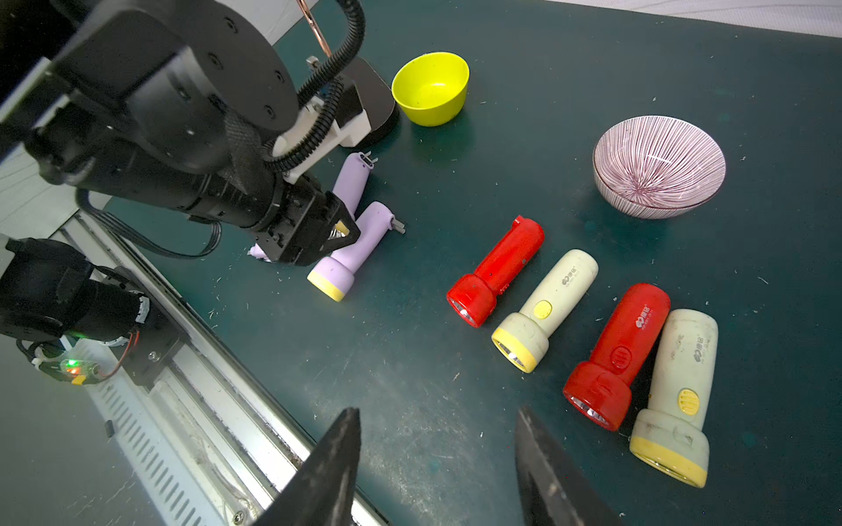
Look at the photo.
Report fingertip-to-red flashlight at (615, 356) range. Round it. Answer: 21 cm
